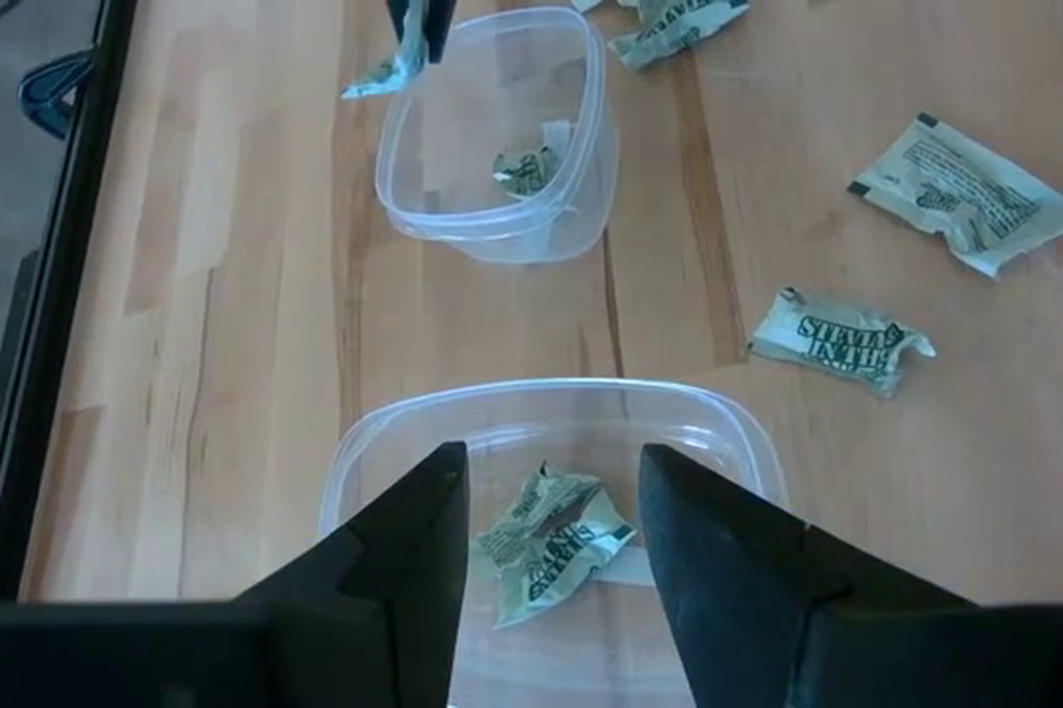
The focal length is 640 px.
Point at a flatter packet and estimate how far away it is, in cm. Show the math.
Position in the image: (939, 179)
Edges: (888, 149), (1039, 245)
Apparent size = √((1039 - 888)² + (245 - 149)²) = 179 px
Actual size ≈ 5.3 cm
Depth = focal length × actual size / apparent size = 640 × 5.3 / 179 = 18.9 cm
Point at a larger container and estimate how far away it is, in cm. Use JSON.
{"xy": [585, 655], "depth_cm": 21.0}
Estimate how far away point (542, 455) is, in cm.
23.6
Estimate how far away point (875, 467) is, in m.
0.19
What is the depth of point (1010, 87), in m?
0.20
